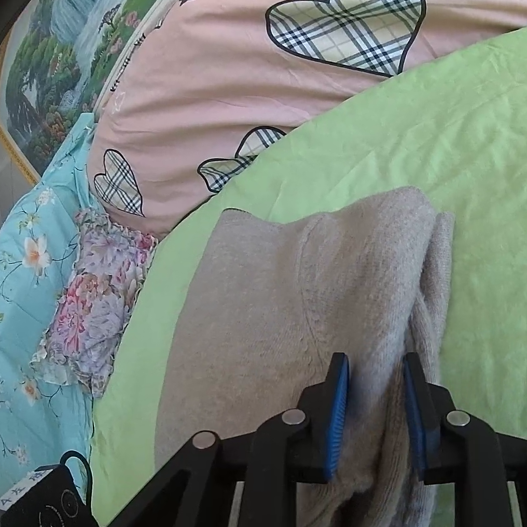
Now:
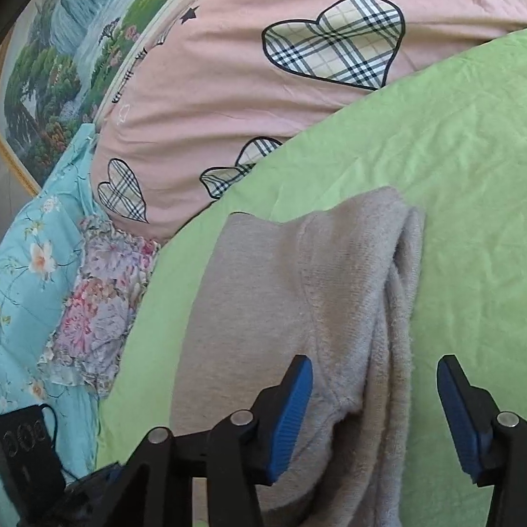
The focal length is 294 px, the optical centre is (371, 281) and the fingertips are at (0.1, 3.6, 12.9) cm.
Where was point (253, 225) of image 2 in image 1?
[248, 225]
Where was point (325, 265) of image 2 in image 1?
[334, 287]
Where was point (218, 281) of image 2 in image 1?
[207, 291]
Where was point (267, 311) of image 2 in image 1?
[262, 337]
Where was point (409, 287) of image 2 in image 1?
[437, 319]
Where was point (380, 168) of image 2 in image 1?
[397, 164]
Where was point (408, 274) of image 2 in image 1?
[436, 303]
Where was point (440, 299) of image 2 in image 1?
[475, 336]
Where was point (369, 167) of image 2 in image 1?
[385, 162]
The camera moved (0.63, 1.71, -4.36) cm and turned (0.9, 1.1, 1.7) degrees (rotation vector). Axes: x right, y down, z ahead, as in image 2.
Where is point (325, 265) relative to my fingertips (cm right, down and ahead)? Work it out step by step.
In image 1: (334, 287)
Lens distortion: small
Corrected for the turn = (334, 287) rotated by (-0.9, -1.1, -1.7) degrees = (328, 293)
Parallax in y = 293 - 265 = 28 px
Pixels from centre = 293 - 281 = 12 px
Depth = (focal length · move down - pixels from centre · move ahead) / parallax = (294 · 1.71 - 12 · (-4.36)) / 28 = (502.74 - (-52.32)) / 28 = 555.06 / 28 = 19.8 cm
Right of the camera = (x - centre x) · depth / focal length = (325 - 371) · 19.8 / 294 = -3.1 cm
Down from the camera = (y - centre y) · depth / focal length = (265 - 281) · 19.8 / 294 = -1.1 cm
Offset = (right, down, depth) - fingertips = (-3.1, -1.1, 19.8) - (0.1, 3.6, 12.9) = (-3.2, -4.7, 6.9) cm
If I closed now, would that point be between the fingertips? no
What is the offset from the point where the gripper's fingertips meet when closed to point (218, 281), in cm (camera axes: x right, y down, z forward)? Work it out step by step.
In image 1: (207, 291)
Lens distortion: too large to triangulate
Depth by eye ≈ 25.5 cm
Right of the camera ≈ -14.6 cm
Down from the camera ≈ -0.1 cm
Offset = (right, down, depth) - fingertips = (-14.6, -0.1, 25.5) - (0.1, 3.6, 12.9) = (-14.7, -3.7, 12.6) cm
If I closed now, would that point be between the fingertips? no
